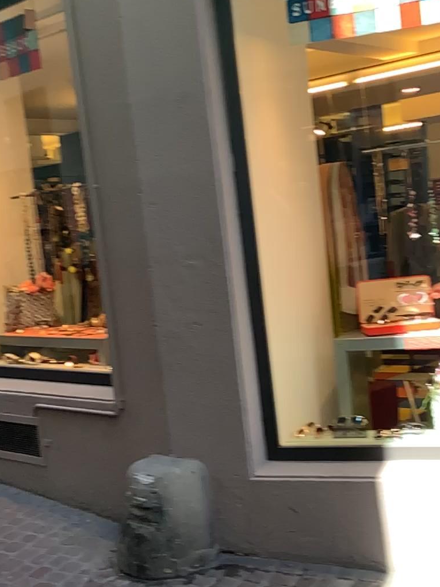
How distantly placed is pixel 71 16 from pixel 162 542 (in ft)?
7.82

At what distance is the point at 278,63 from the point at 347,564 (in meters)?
2.35

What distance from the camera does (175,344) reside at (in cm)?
409

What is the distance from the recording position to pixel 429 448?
12.4 ft

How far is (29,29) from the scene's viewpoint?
16.0 ft

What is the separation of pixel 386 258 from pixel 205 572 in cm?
187

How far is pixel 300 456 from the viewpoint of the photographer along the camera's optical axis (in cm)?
402

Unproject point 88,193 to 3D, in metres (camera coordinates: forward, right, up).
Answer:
(4.41, -0.62, 0.48)

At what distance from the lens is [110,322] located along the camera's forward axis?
439 centimetres

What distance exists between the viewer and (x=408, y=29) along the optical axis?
12.1ft

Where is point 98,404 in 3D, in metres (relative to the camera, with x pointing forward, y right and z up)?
(4.55, -0.59, -0.54)

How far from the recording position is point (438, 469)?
12.2 feet

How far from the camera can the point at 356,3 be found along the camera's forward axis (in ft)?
12.2

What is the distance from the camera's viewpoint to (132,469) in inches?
161

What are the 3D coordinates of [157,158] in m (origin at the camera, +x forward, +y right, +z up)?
(4.00, -0.27, 0.58)

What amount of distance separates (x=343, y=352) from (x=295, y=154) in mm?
1038

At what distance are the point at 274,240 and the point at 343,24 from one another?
106cm
